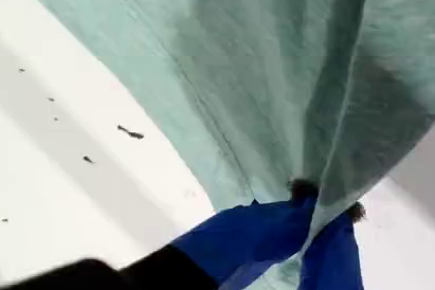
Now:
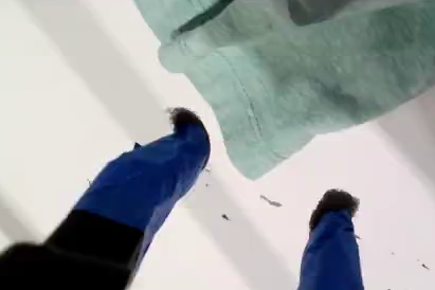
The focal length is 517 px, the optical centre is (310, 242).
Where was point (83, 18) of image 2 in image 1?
out of view
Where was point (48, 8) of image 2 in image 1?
out of view
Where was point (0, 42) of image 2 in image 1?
out of view
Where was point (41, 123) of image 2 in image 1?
out of view
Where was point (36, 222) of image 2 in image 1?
out of view
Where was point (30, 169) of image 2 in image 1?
out of view
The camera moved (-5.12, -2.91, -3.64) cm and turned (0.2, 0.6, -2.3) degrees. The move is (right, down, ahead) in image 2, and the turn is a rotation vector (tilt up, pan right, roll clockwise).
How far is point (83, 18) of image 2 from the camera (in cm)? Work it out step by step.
In image 1: out of view, so can't triangulate
Estimated depth ~ 20.5 cm
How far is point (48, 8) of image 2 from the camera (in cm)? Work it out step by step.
In image 1: out of view, so can't triangulate
Estimated depth ~ 20.7 cm
